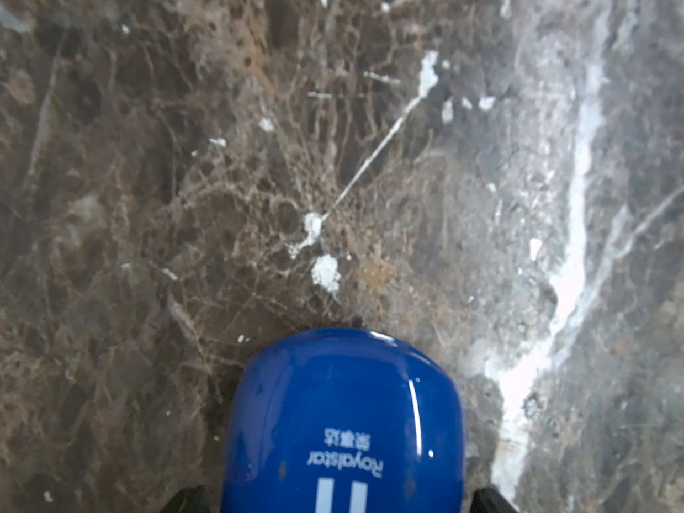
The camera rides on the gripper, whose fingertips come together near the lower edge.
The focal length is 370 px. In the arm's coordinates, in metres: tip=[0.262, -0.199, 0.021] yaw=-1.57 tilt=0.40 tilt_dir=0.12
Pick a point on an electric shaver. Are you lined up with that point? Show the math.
Electric shaver: at (340, 423)
Where the gripper would land: (338, 504)
Offset right in the picture ≈ 0.001 m
Offset up in the picture ≈ 0.028 m
Picture right, in the arm's axes = (cos(yaw), sin(yaw)) = (cos(-1.57), sin(-1.57)) = (0.001, -1.000)
Picture up, in the arm's axes = (-sin(yaw), cos(yaw)) = (1.000, 0.001)
Move = offset right × picture right + offset up × picture up = 0.001 × (0.001, -1.000) + 0.028 × (1.000, 0.001) = (0.028, -0.001) m
Target = tip + move = (0.262, -0.199) + (0.028, -0.001) = (0.290, -0.200) m
Length of the move = √(0.028² + (-0.001)²) = 0.028 m
Lined up (within 0.02 m)? 0.028 ≥ 0.02, so no
